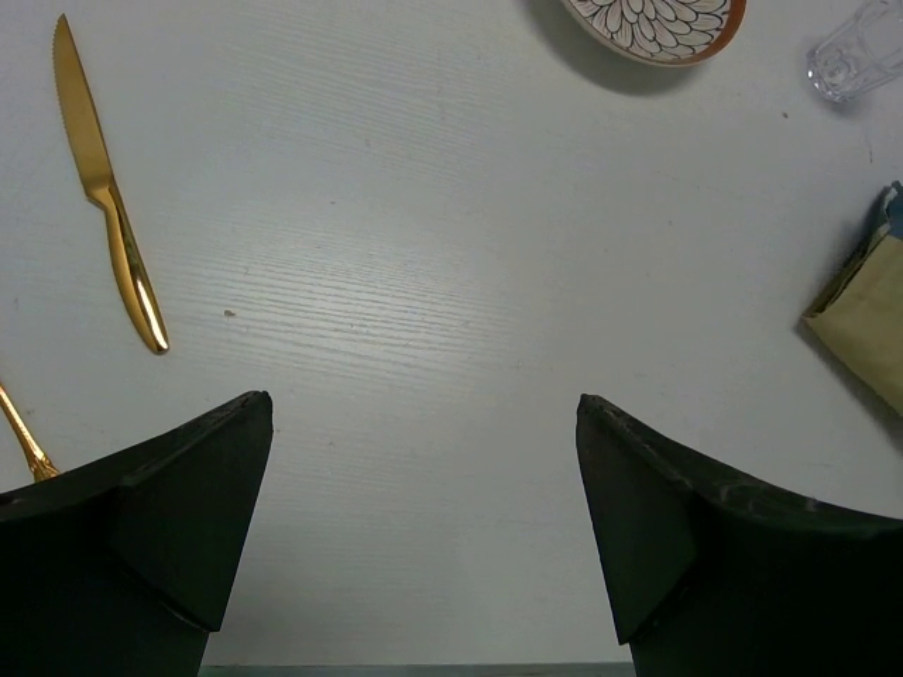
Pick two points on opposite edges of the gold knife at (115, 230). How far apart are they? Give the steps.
True size ≈ 20.4 cm
Endpoints: (53, 35), (154, 351)
Size in the image = sqrt((154 - 53)^2 + (351 - 35)^2) = 332 px
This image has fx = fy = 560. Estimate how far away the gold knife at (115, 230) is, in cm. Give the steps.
Depth = focal length * true size / size in the image = 560 * 20.4 / 332 = 34.4 cm
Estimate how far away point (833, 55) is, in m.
0.521
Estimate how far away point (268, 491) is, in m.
0.339
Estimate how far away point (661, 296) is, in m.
0.444
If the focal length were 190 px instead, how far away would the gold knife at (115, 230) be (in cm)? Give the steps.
Depth = focal length * true size / size in the image = 190 * 20.4 / 332 = 11.7 cm
